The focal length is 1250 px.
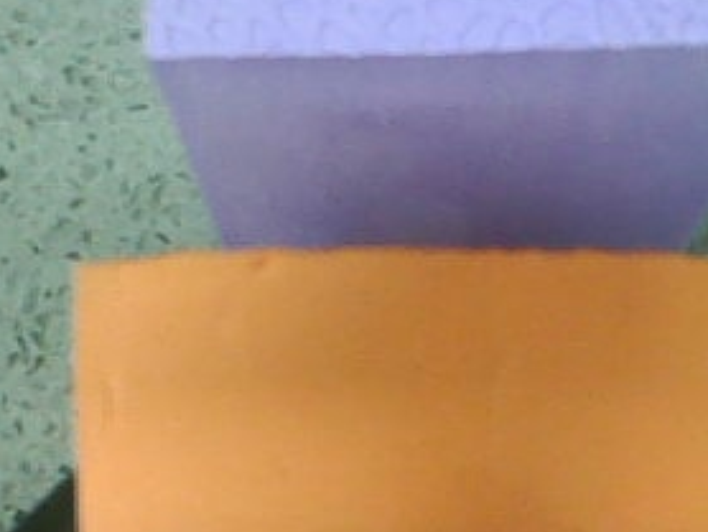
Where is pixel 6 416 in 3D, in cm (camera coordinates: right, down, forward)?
(-4.4, 1.9, 16.4)

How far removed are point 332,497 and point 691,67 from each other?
0.053m

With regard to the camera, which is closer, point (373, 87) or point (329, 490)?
point (329, 490)

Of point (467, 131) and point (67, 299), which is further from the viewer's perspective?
point (67, 299)

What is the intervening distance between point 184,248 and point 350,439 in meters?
0.082

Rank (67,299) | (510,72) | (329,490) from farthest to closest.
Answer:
(67,299) > (510,72) > (329,490)

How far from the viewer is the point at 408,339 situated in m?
0.094

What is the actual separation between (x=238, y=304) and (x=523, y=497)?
0.026 m

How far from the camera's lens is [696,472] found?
95 millimetres

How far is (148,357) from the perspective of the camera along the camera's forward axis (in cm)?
9.5

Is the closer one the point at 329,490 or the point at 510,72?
the point at 329,490

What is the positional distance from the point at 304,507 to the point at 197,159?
51mm

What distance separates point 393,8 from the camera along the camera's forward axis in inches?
4.44

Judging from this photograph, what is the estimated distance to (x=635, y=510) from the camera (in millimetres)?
94

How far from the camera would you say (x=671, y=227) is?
0.149 meters

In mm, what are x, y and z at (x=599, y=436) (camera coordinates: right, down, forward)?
(19, 13, 94)

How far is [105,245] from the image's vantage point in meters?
0.171

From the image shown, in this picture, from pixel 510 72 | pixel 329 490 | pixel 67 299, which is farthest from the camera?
pixel 67 299

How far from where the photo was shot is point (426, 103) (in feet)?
0.392

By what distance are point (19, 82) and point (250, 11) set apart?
0.251 feet

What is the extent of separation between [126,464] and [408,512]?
2.1 cm

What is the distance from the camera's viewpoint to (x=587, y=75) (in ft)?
0.376

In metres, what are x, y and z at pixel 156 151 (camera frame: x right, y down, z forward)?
(-0.027, -0.016, 0.175)
